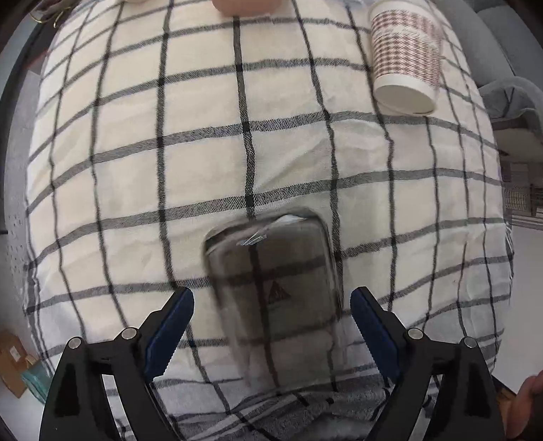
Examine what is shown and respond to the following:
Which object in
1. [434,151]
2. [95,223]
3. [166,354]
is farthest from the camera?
[434,151]

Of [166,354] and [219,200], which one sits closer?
[166,354]

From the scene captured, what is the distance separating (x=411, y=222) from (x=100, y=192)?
25.4 cm

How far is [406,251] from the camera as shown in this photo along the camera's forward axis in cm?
16.2

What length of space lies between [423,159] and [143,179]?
229 millimetres

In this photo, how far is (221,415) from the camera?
150 millimetres

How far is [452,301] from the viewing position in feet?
0.591

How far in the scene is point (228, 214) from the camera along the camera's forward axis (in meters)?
0.141

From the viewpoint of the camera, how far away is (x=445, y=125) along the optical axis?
15.6cm

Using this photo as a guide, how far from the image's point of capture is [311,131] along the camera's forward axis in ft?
0.468

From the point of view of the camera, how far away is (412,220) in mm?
160

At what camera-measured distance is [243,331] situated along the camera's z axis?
0.151 metres

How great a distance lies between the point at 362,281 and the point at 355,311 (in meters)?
0.065

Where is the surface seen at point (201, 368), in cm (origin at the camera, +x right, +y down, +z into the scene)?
(-6.2, 12.8, 15.0)

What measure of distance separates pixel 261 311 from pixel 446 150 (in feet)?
0.761

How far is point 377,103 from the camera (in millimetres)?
146

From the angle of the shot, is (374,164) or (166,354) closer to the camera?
(166,354)

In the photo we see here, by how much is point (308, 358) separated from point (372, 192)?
15.0 cm

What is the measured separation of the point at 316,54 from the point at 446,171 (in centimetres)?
16.2

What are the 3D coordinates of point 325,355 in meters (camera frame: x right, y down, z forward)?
(0.049, 0.121, 0.164)

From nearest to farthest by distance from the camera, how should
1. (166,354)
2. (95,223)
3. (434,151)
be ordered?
(166,354) → (95,223) → (434,151)

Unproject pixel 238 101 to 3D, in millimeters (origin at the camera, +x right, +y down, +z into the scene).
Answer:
(-23, -84, 135)

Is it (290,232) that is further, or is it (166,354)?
(290,232)
